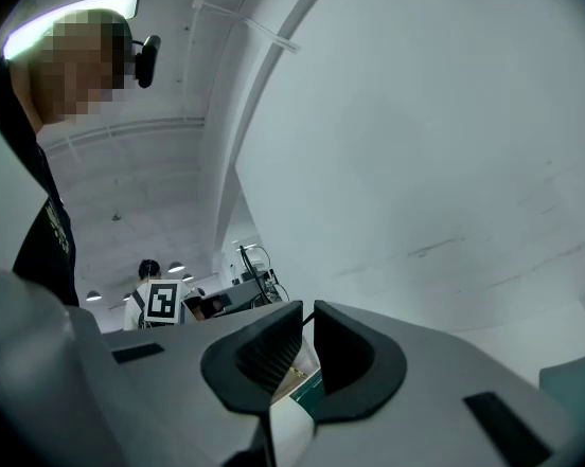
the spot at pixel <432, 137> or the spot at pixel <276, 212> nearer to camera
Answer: The spot at pixel <432, 137>.
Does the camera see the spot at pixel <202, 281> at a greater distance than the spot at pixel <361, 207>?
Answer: Yep.
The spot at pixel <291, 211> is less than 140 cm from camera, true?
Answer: Yep.
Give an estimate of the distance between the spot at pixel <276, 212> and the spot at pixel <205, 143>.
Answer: 208.8 cm.
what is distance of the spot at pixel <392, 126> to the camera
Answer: 33.0 cm.
